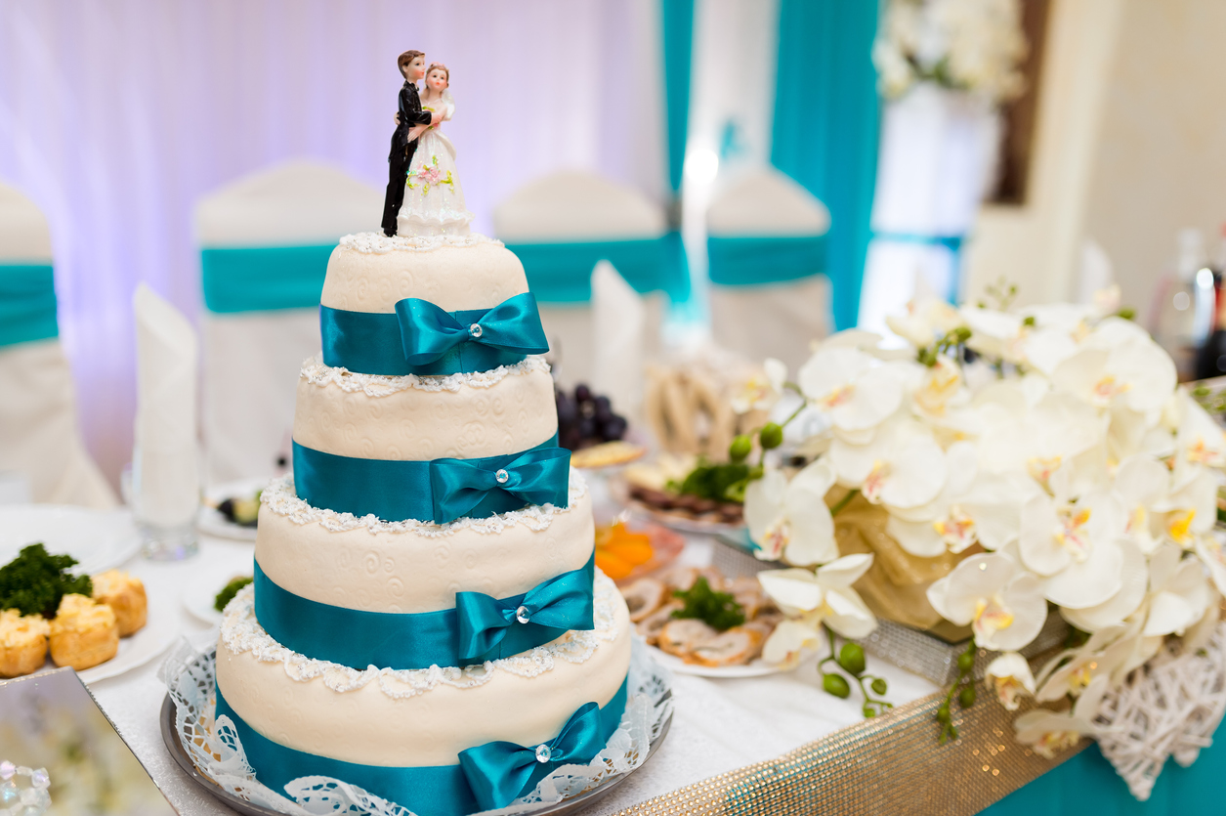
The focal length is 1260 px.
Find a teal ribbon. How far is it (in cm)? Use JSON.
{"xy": [427, 629], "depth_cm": 88.7}
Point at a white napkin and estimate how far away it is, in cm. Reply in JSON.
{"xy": [164, 413], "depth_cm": 127.2}
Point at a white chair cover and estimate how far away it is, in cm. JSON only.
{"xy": [268, 335], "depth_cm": 211.0}
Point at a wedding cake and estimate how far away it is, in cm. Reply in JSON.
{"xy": [427, 550], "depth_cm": 88.1}
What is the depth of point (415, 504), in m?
0.892
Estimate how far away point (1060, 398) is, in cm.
106.2
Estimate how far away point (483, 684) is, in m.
0.882
